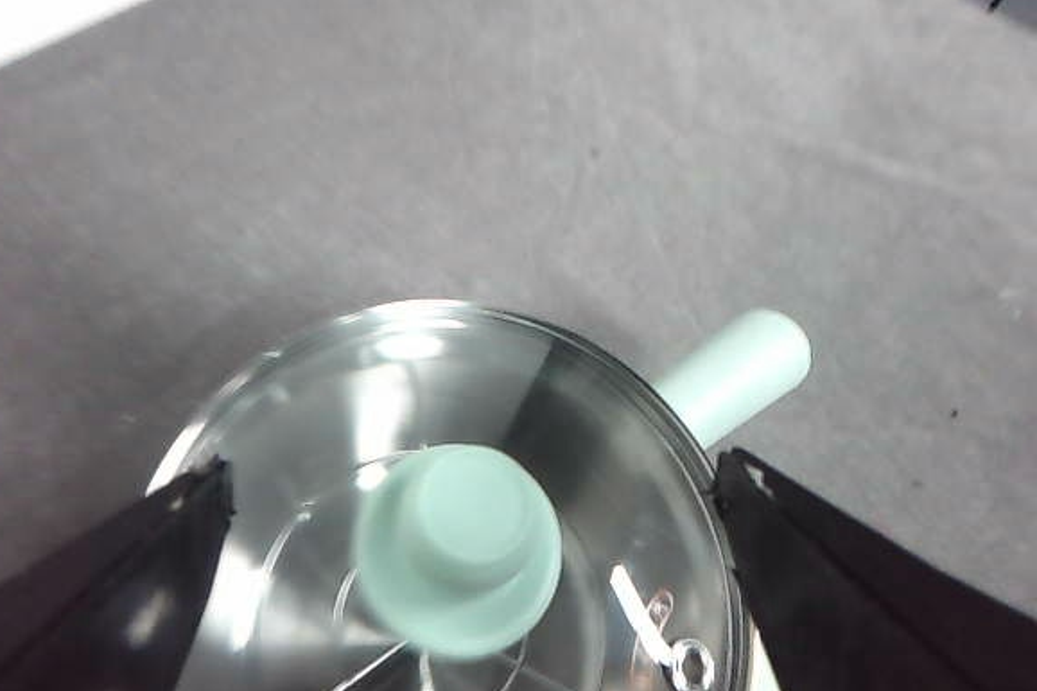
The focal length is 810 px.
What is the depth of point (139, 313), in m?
0.399
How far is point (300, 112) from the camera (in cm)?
48.9
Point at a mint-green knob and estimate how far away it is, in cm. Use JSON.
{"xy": [456, 533], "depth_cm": 17.5}
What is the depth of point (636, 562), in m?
0.225
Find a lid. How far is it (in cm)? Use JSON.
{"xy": [348, 420], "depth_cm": 24.7}
